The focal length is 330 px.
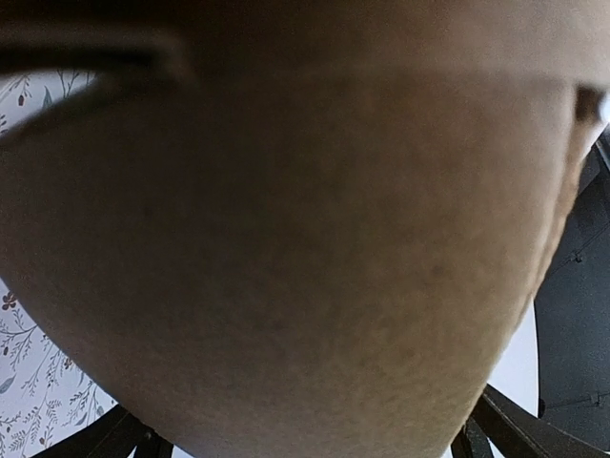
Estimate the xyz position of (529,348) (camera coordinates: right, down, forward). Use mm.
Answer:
(628, 342, 723)

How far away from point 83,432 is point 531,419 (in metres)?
0.108

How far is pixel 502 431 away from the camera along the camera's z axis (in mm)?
59

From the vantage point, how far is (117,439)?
5.9 centimetres

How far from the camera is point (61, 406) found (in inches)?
10.28

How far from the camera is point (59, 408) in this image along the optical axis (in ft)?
0.844

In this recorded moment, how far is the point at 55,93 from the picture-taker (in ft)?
0.691

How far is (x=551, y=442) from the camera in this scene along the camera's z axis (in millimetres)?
46

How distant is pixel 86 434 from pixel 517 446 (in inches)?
3.97

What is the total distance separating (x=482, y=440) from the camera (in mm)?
74

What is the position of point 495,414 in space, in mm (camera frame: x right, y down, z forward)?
(48, 48, 64)

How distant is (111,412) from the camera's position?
0.214ft

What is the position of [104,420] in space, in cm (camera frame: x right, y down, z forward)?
(-5.1, 4.9, 6.1)

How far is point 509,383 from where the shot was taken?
0.603m
